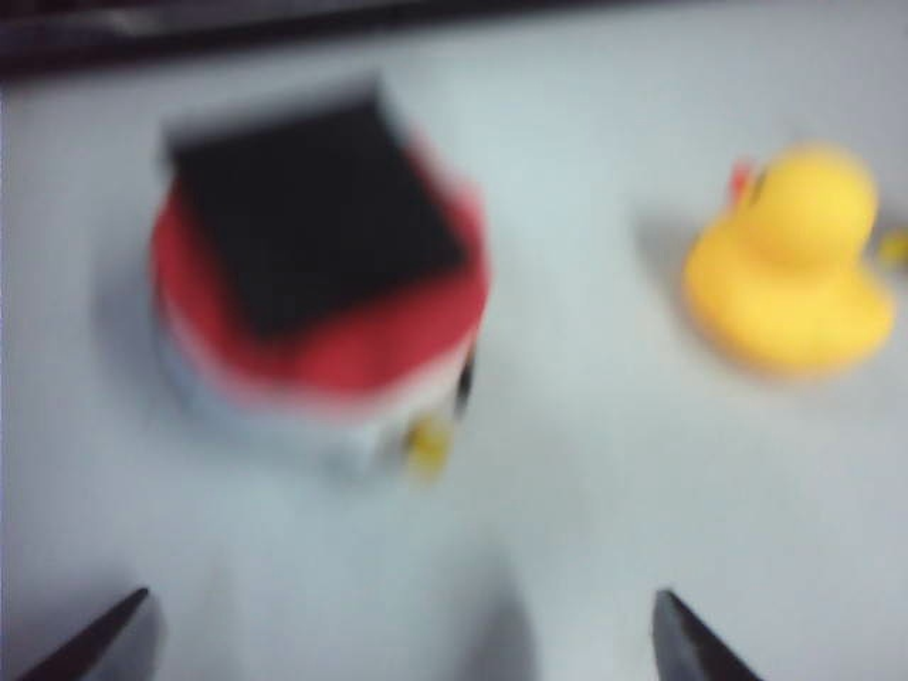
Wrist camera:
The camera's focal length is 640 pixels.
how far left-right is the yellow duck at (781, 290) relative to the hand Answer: 8.1 cm to the right
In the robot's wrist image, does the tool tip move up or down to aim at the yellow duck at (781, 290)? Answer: Up
